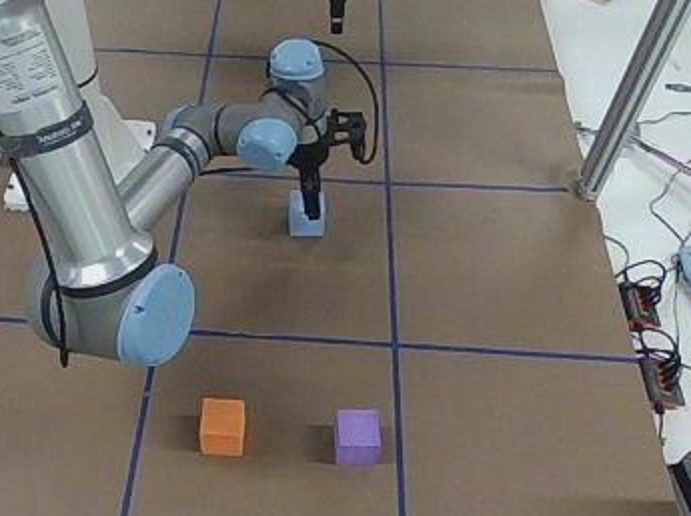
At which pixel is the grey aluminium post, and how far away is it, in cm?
(669, 29), 113.6 cm
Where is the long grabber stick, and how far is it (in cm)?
(659, 155), 165.7 cm
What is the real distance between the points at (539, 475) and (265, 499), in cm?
41.0
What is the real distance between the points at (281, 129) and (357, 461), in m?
0.49
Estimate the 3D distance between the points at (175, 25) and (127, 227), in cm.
120.2
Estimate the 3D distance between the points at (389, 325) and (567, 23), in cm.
124.8
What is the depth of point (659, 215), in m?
1.55
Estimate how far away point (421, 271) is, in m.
1.33
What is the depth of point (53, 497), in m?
1.07
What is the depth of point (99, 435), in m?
1.14
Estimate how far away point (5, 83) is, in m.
0.66
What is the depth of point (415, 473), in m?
1.10
